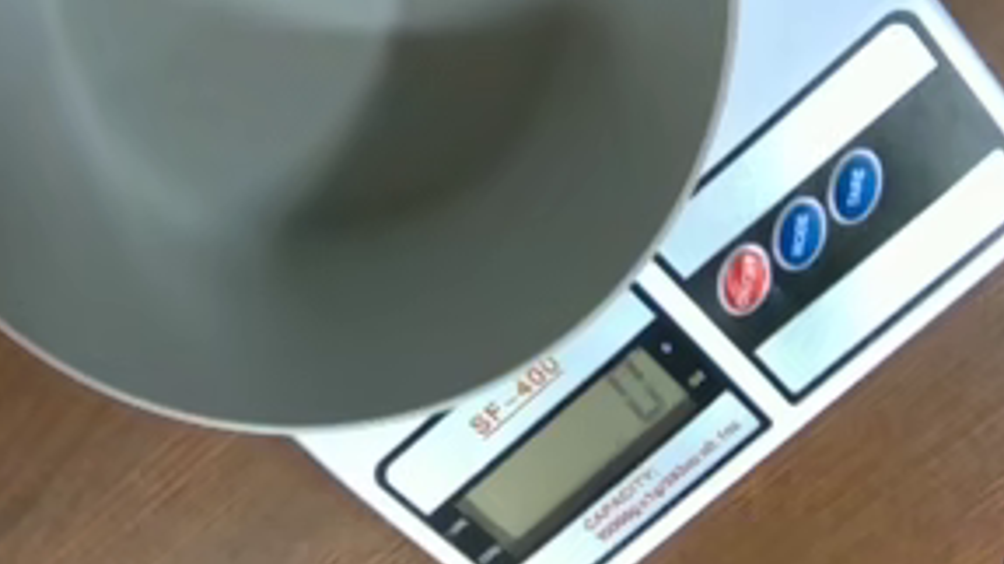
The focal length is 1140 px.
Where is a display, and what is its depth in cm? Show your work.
Location: (634, 397)
Edge pixels: (484, 523), (665, 375)
Span in pixels = sqrt((665 - 484)**2 + (523 - 375)**2) = 234 px
True span ~ 5.1 cm
Depth = focal length * true span / span in pixels = 1140 * 5.1 / 234 = 24.8 cm
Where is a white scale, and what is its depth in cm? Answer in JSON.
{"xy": [876, 187], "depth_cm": 22.9}
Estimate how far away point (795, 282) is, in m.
0.23
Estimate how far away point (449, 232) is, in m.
0.20
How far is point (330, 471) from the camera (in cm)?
26.2
